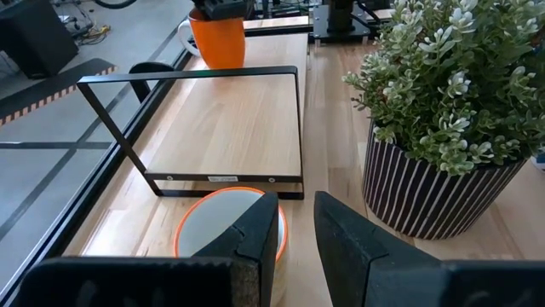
[request] Sweeping your gaze up the frame from its lower edge, which would you notice first, the potted plant at (449, 83) or the orange mug at (218, 34)?
1) the orange mug
2) the potted plant
[reply] 2) the potted plant
[request] Sliding the orange mug at (218, 34) straight sideways in the image until it meets the potted plant at (449, 83), which direction would it travel: right or left?
1) right
2) left
[reply] 1) right
[request] With x counting up from the image's left edge, would assigning the potted plant at (449, 83)'s x to the orange mug at (218, 34) by mistake give an x that is too small or too large?
1) too small
2) too large
[reply] 2) too large
[request] Moving at the same steady speed straight from the camera, which could the gripper reach last, the potted plant at (449, 83) or the orange mug at (218, 34)?
1) the orange mug
2) the potted plant
[reply] 1) the orange mug
